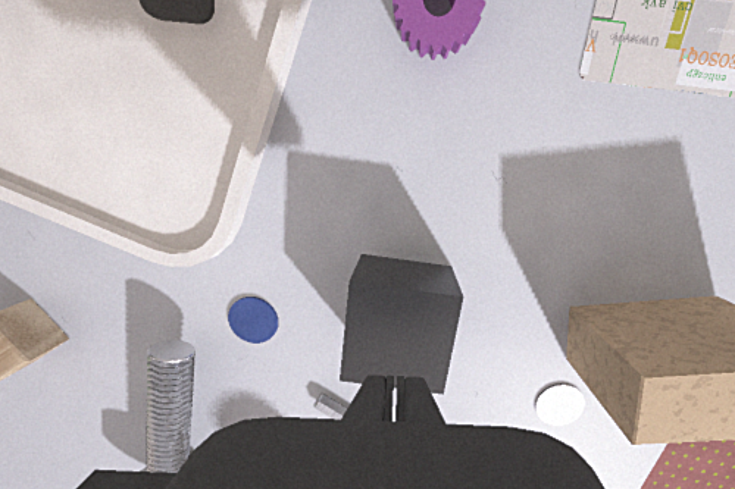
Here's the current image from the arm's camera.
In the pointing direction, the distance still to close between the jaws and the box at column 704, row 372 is 0.6 cm.
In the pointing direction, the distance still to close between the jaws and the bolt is 4.5 cm.
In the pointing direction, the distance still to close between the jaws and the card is 6.7 cm.
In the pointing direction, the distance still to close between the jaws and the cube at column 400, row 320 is 2.8 cm.
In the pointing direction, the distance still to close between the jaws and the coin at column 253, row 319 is 6.9 cm.
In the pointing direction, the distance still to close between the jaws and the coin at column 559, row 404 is 6.8 cm.
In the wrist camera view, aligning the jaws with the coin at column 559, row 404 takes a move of 8.4 cm right and 5.2 cm down.
